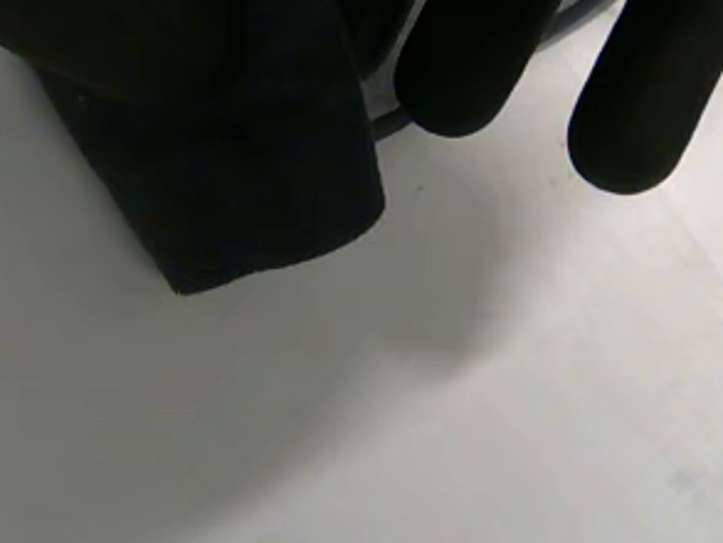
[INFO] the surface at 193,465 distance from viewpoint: 12.3 cm.
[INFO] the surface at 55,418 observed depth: 11.6 cm.
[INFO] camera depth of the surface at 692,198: 21.7 cm.
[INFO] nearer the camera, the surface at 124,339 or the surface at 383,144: The surface at 124,339.
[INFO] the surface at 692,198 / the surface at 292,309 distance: 11.3 cm.
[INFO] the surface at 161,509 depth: 11.8 cm.
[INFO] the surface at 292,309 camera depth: 14.2 cm.
